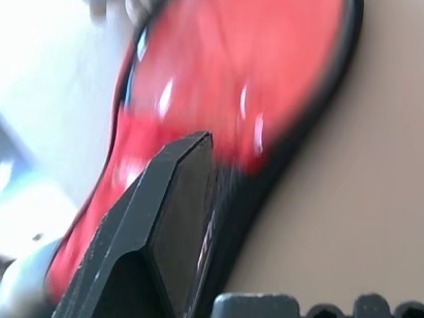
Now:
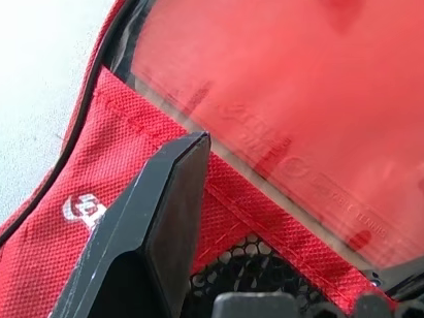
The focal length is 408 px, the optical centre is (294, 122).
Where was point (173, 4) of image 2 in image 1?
[153, 67]
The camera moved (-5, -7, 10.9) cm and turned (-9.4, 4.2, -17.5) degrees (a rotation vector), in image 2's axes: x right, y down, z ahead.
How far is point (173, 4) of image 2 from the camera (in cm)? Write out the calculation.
Same point in image 1: (153, 67)
Lens distortion: small
Corrected for the turn = (153, 67) rotated by (9.4, -4.2, 17.5) degrees = (147, -53)
Disparity in y = -53 - 4 = -57 px
Pixels from centre = -53 - 122 = -175 px
Depth = (focal length * move down - pixels from centre * move ahead) / disparity = (408 * (-7) - (-175) * 10.9) / (-57) = (-2856 - (-1907.5)) / (-57) = -948.5 / (-57) = 16.6 cm
